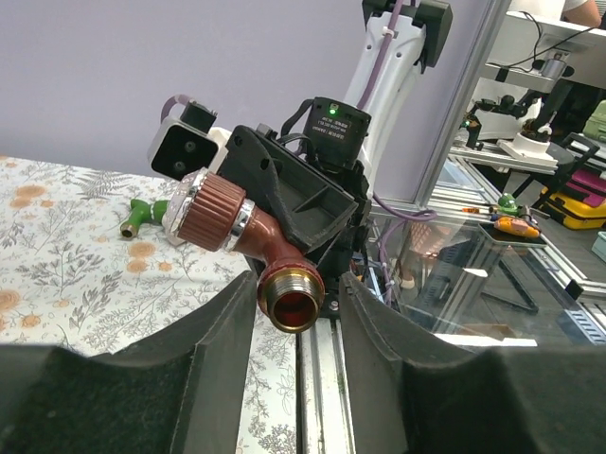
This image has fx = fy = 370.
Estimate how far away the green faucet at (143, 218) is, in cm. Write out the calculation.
Physical span: about 4.6 cm
Opposite edges: (131, 213), (157, 224)
Apparent span = sqrt((157 - 131)^2 + (224 - 213)^2) = 28 px
Depth = focal length * physical span / apparent span = 370 * 4.6 / 28 = 60.8 cm
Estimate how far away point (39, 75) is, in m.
0.701
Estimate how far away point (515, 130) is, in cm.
135.0
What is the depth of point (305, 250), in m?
0.179
